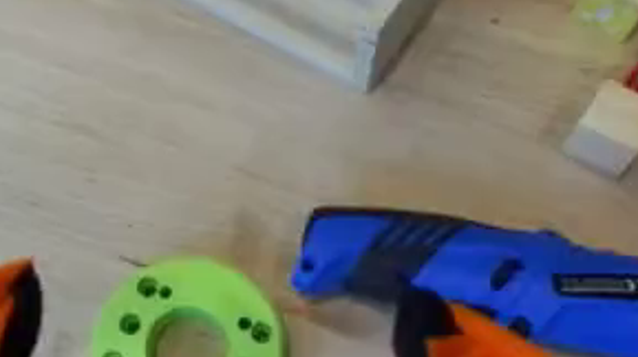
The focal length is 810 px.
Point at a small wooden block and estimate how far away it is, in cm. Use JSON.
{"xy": [619, 122], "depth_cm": 37.4}
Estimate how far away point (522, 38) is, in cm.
42.8
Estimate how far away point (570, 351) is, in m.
0.369
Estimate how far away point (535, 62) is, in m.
0.423
